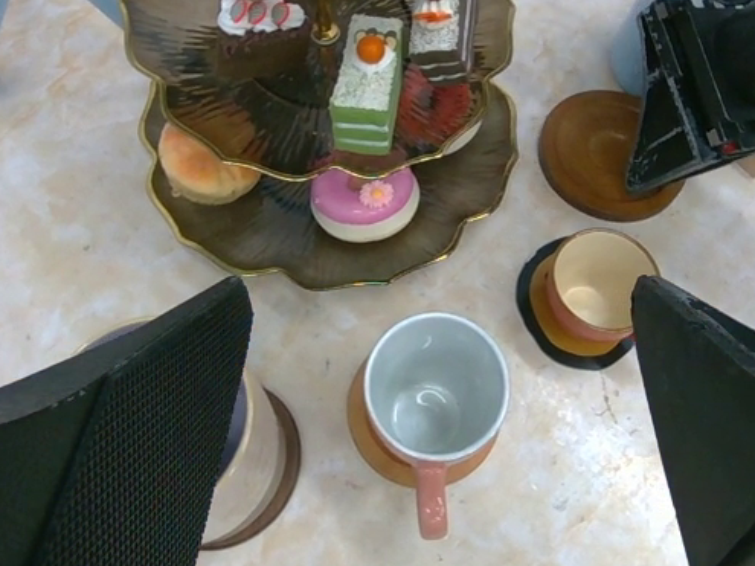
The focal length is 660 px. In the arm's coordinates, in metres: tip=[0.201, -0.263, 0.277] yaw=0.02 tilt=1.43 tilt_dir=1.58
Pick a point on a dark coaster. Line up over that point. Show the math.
Dark coaster: pixel (584, 363)
Where the gripper would land: (416, 452)
Offset right in the picture ≈ 0.106 m
Offset up in the picture ≈ 0.072 m
Picture right, in the arm's axes = (cos(yaw), sin(yaw)) = (cos(0.02), sin(0.02)) = (1.000, 0.020)
Picture up, in the arm's axes = (-sin(yaw), cos(yaw)) = (-0.020, 1.000)
Move = offset right × picture right + offset up × picture up = 0.106 × (1.000, 0.020) + 0.072 × (-0.020, 1.000) = (0.105, 0.074) m
Goal = tip + move = (0.201, -0.263) + (0.105, 0.074) = (0.306, -0.189) m
Length of the move = √(0.105² + 0.074²) = 0.128 m
Lined up already (within 0.02 m)? 0.128 ≥ 0.02, so no
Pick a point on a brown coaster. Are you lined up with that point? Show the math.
Brown coaster: pixel (594, 119)
Where the gripper would land: (416, 452)
Offset right in the picture ≈ 0.129 m
Offset up in the picture ≈ 0.251 m
Picture right, in the arm's axes = (cos(yaw), sin(yaw)) = (cos(0.02), sin(0.02)) = (1.000, 0.020)
Picture up, in the arm's axes = (-sin(yaw), cos(yaw)) = (-0.020, 1.000)
Move = offset right × picture right + offset up × picture up = 0.129 × (1.000, 0.020) + 0.251 × (-0.020, 1.000) = (0.124, 0.254) m
Goal = tip + move = (0.201, -0.263) + (0.124, 0.254) = (0.325, -0.009) m
Length of the move = √(0.124² + 0.254²) = 0.283 m
Lined up (within 0.02 m)? 0.283 ≥ 0.02, so no
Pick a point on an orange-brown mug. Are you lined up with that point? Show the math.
Orange-brown mug: pixel (603, 260)
Where the gripper would land: (416, 452)
Offset right in the picture ≈ 0.108 m
Offset up in the picture ≈ 0.117 m
Picture right, in the arm's axes = (cos(yaw), sin(yaw)) = (cos(0.02), sin(0.02)) = (1.000, 0.020)
Picture up, in the arm's axes = (-sin(yaw), cos(yaw)) = (-0.020, 1.000)
Move = offset right × picture right + offset up × picture up = 0.108 × (1.000, 0.020) + 0.117 × (-0.020, 1.000) = (0.106, 0.119) m
Goal = tip + move = (0.201, -0.263) + (0.106, 0.119) = (0.307, -0.144) m
Length of the move = √(0.106² + 0.119²) = 0.159 m
Lined up (within 0.02 m)? 0.159 ≥ 0.02, so no
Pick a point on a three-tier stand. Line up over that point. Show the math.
Three-tier stand: pixel (238, 86)
Where the gripper would land: (416, 452)
Offset right in the picture ≈ -0.098 m
Offset up in the picture ≈ 0.172 m
Picture right, in the arm's axes = (cos(yaw), sin(yaw)) = (cos(0.02), sin(0.02)) = (1.000, 0.020)
Picture up, in the arm's axes = (-sin(yaw), cos(yaw)) = (-0.020, 1.000)
Move = offset right × picture right + offset up × picture up = -0.098 × (1.000, 0.020) + 0.172 × (-0.020, 1.000) = (-0.101, 0.170) m
Goal = tip + move = (0.201, -0.263) + (-0.101, 0.170) = (0.100, -0.093) m
Length of the move = √((-0.101)² + 0.170²) = 0.198 m
Lined up already (within 0.02 m)? 0.198 ≥ 0.02, so no
